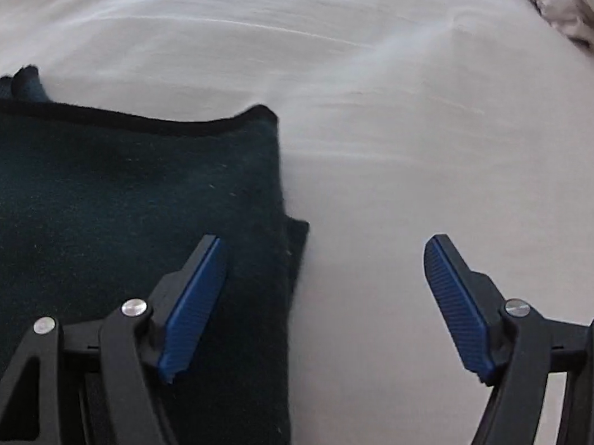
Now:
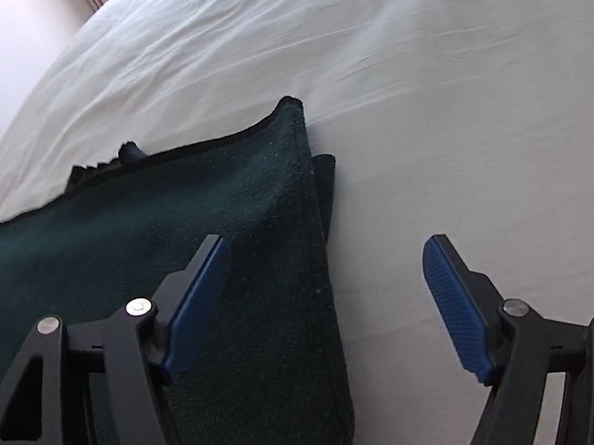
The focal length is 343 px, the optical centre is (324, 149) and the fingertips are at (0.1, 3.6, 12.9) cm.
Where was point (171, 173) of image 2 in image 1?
[71, 142]
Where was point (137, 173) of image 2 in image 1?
[29, 121]
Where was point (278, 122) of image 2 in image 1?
[242, 139]
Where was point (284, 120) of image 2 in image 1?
[253, 143]
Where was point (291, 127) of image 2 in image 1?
[264, 162]
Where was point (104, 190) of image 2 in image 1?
out of view
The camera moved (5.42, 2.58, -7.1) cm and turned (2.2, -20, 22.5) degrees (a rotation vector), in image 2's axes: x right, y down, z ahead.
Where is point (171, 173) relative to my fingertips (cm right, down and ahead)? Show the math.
Match in image 1: (71, 142)
Lens distortion: too large to triangulate
Depth by eye: about 26.2 cm
Right of the camera: about -12.6 cm
Down from the camera: about 2.0 cm
Offset = (right, down, depth) - fingertips = (-12.6, 2.0, 26.2) - (0.1, 3.6, 12.9) = (-12.7, -1.6, 13.3) cm
Between the fingers? no
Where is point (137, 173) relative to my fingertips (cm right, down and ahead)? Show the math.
Match in image 1: (29, 121)
Lens distortion: too large to triangulate
Depth by eye: about 27.4 cm
Right of the camera: about -16.8 cm
Down from the camera: about 2.2 cm
Offset = (right, down, depth) - fingertips = (-16.8, 2.2, 27.4) - (0.1, 3.6, 12.9) = (-16.9, -1.4, 14.5) cm
Between the fingers? no
